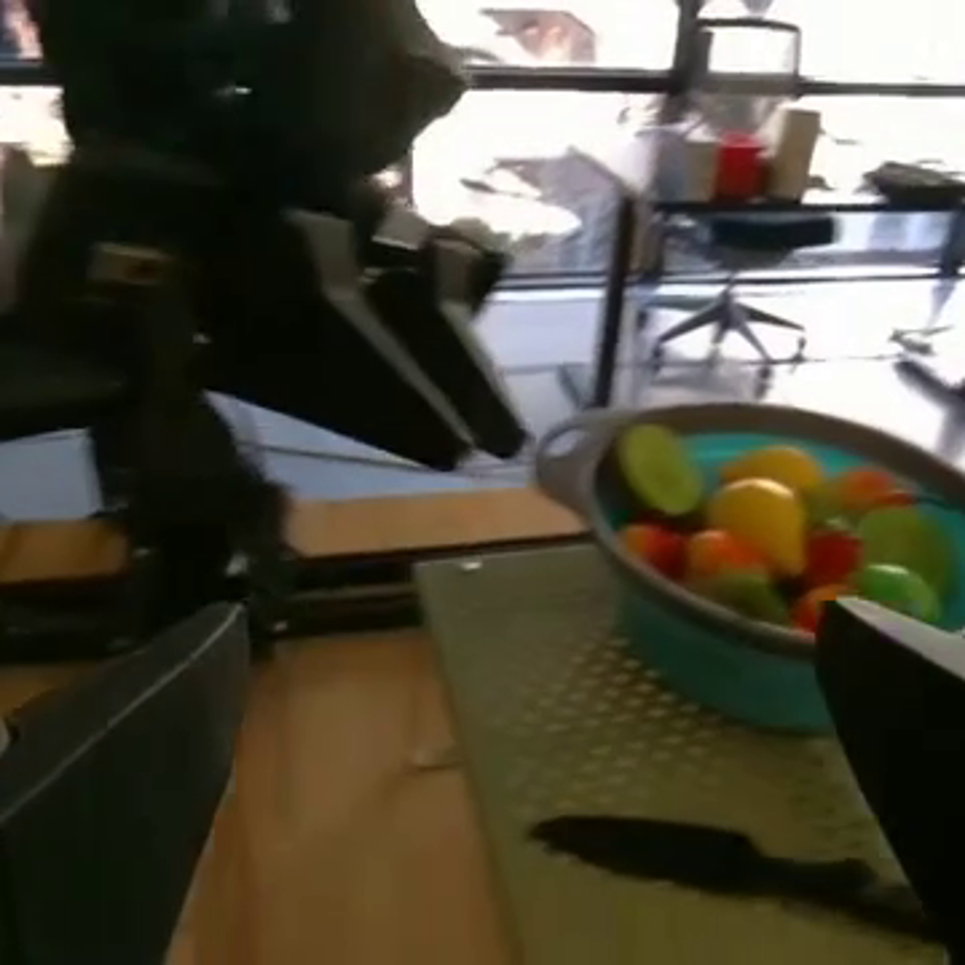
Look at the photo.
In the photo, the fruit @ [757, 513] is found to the right of the gripper.
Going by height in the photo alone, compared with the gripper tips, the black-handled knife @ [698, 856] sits lower.
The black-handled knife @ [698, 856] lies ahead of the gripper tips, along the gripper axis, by 15.5 cm.
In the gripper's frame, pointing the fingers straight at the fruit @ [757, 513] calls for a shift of 11.7 cm right and 9.3 cm down.
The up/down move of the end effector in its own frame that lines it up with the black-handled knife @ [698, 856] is 18.6 cm down.
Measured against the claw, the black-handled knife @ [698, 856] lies right.
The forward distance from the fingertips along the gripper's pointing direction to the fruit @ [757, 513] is 26.1 cm.
